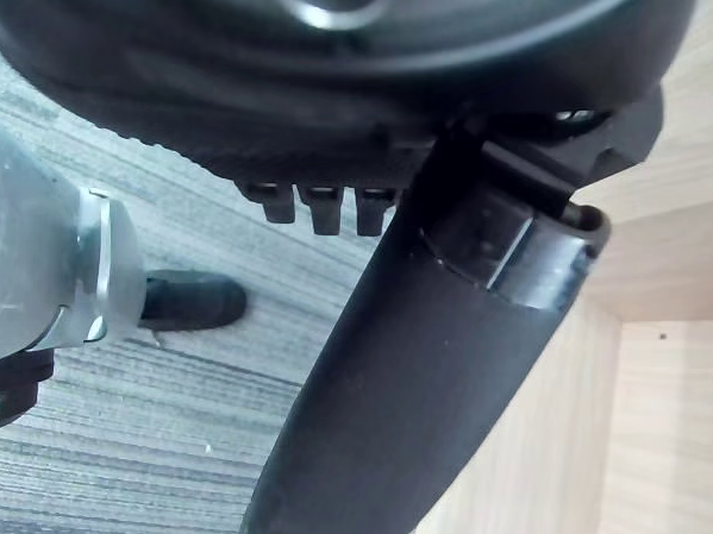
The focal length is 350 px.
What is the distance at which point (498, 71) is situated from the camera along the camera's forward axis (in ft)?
0.130

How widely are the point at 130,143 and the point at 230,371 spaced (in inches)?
11.96

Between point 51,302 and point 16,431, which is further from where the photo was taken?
point 16,431

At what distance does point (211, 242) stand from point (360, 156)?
45.1 cm

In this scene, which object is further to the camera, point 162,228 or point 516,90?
point 162,228

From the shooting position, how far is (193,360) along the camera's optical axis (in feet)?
1.445

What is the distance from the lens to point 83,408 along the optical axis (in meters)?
0.392

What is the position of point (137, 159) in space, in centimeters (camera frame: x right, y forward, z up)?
(-26.6, 46.4, 12.9)

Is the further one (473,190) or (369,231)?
(369,231)

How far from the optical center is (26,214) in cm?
13.7

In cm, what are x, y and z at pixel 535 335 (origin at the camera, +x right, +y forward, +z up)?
(2.4, 4.6, -0.9)

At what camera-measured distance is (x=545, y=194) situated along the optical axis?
0.046 metres

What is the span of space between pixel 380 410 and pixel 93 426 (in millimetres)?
473

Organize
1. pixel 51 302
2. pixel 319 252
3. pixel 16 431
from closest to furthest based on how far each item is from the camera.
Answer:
pixel 51 302 → pixel 16 431 → pixel 319 252

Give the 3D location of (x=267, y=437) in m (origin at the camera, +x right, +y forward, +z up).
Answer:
(-0.116, 0.457, -0.221)

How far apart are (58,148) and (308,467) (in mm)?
536

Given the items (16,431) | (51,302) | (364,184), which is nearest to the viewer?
(364,184)

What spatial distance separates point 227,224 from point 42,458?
1.044 ft

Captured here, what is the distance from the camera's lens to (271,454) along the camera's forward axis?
6.3cm

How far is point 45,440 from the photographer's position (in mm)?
376

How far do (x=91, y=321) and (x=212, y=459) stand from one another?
0.328m

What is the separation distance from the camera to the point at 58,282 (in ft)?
0.517

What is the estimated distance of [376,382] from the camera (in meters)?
0.049
